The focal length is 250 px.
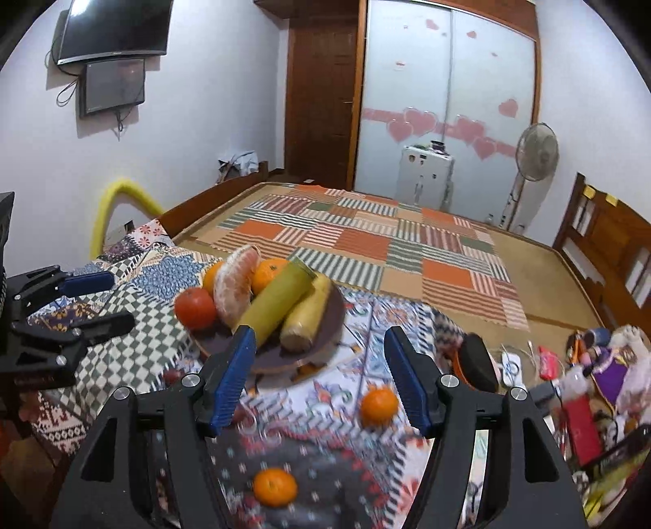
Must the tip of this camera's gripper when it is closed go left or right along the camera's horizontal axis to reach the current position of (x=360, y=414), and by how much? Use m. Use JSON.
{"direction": "right", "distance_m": 0.040}

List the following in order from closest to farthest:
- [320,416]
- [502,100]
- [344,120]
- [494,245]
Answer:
[320,416] < [494,245] < [502,100] < [344,120]

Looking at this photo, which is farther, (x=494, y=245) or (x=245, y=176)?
(x=245, y=176)

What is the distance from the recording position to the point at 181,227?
0.876m

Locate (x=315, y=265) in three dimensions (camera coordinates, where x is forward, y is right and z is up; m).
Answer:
(0.750, -0.008, 0.015)

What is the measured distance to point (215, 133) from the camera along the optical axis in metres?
1.668

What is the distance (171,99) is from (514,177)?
2624 millimetres

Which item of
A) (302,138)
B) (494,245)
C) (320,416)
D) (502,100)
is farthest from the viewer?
(302,138)

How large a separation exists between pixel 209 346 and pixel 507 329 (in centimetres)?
71.8

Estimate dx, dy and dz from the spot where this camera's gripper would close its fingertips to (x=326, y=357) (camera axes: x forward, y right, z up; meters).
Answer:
(0.143, 0.009, -0.062)

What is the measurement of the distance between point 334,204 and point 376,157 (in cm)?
106.5

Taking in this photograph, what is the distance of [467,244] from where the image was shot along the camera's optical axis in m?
0.934

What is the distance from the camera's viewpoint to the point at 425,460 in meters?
0.167

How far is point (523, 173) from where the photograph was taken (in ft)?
3.765

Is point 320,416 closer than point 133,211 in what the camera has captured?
Yes

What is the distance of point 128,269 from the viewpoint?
399mm

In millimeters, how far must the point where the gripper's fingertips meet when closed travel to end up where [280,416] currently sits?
135

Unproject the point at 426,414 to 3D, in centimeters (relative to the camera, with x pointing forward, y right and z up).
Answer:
(6.2, 3.3, -4.4)

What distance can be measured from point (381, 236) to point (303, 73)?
2.379 m

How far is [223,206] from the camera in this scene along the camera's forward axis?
1082mm

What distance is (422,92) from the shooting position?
148.0cm

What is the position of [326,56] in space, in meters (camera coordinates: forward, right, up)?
(1.947, 0.086, 2.248)

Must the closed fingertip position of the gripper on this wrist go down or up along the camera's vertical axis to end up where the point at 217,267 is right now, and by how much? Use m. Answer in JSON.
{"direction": "up", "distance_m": 0.040}

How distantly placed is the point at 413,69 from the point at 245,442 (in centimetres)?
225.4

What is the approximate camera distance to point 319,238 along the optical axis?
0.884 meters

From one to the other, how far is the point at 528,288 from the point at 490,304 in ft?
0.928

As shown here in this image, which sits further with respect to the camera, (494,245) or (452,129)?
(452,129)
